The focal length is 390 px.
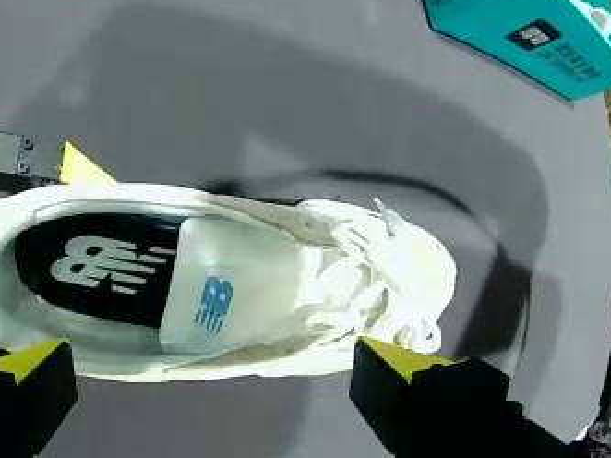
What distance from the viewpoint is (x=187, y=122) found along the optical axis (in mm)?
232

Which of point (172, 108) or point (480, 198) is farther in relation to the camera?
point (480, 198)

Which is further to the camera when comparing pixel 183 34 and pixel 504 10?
pixel 504 10

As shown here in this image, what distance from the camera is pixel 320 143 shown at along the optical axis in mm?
277

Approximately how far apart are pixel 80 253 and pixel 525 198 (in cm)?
44.5

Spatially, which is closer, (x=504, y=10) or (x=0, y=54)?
(x=0, y=54)

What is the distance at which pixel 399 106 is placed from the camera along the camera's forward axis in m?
0.316

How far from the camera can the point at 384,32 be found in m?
0.317

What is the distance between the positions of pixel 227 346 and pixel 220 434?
12.1 centimetres

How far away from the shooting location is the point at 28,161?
0.146 metres

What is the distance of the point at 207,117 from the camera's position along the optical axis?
0.238m

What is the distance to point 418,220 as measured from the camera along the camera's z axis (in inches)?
12.56

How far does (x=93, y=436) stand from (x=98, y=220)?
14.5cm

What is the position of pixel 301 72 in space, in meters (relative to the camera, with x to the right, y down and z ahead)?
(0.001, -0.114, 0.273)

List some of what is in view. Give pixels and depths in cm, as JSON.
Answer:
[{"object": "dark insole", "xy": [98, 268], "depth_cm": 16.8}]

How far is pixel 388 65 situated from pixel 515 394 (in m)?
0.403

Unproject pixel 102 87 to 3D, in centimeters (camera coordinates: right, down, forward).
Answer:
(-12.2, -8.8, 20.6)

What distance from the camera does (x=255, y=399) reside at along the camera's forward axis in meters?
0.248
